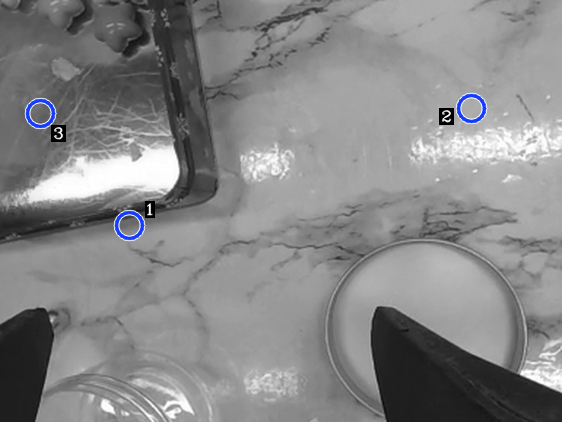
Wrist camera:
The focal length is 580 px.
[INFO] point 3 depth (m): 0.298
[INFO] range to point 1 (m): 0.294
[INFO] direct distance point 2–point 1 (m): 0.174
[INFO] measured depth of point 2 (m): 0.266
